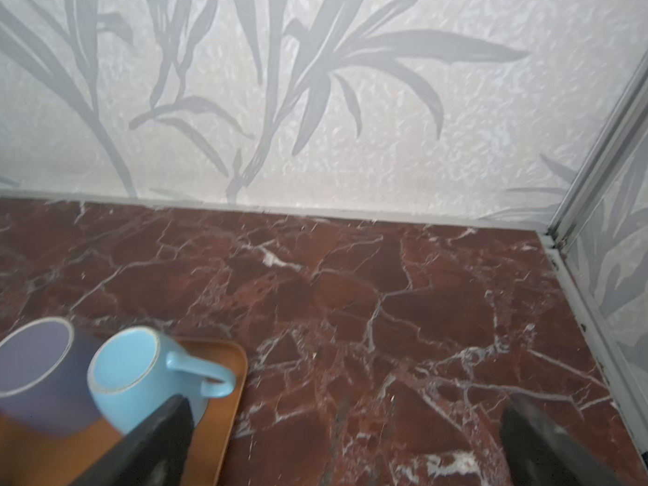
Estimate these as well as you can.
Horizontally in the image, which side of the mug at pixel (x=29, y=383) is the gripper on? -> Right.
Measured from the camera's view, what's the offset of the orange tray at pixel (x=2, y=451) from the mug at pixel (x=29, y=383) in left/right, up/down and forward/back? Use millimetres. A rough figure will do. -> 66 millimetres to the left, then 82 millimetres down, then 38 millimetres forward.
